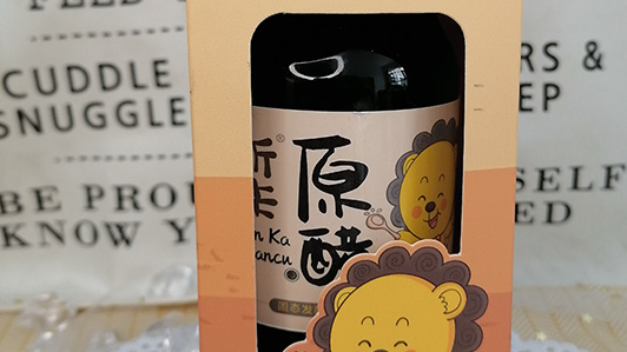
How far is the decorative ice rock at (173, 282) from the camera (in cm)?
30.0
